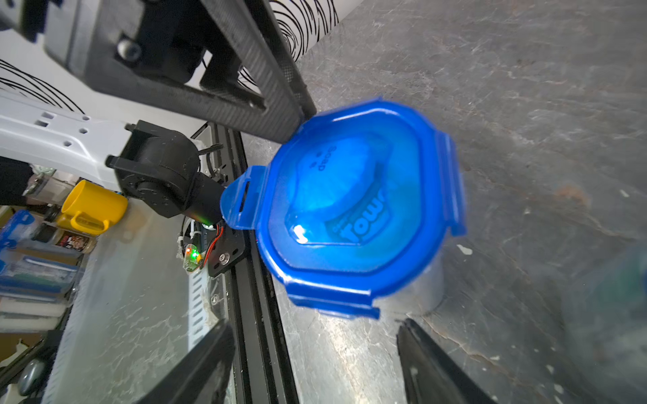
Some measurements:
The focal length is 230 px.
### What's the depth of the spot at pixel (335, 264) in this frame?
The distance from the camera to the spot at pixel (335, 264) is 8.2 centimeters.

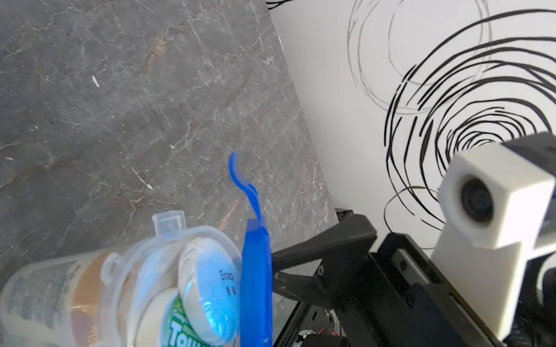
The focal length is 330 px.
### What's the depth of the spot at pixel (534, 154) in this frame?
The distance from the camera to the spot at pixel (534, 154) is 13.8 centimeters.

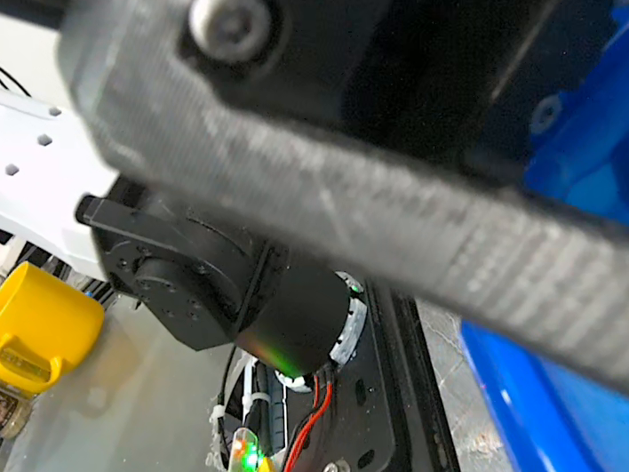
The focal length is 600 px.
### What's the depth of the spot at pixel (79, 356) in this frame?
The distance from the camera to the spot at pixel (79, 356) is 66.6 centimeters.

